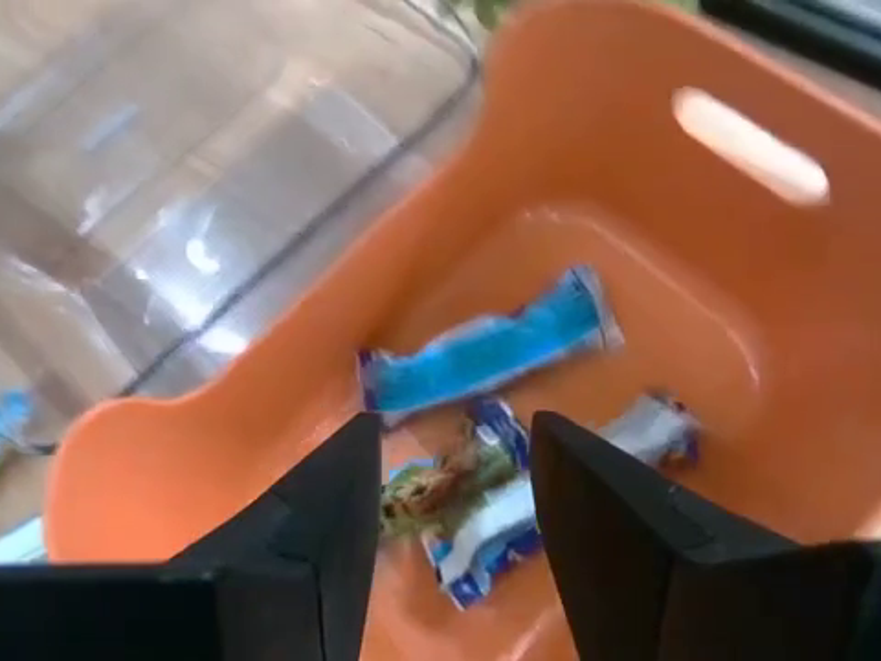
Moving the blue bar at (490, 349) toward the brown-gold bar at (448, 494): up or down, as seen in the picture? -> Down
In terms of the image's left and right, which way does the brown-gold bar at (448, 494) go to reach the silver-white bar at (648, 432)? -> Right
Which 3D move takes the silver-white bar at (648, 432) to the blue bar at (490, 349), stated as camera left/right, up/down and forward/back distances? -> Left 6.8 cm / up 3.6 cm / forward 1.6 cm
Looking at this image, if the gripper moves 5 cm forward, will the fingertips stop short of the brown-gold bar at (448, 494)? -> Yes
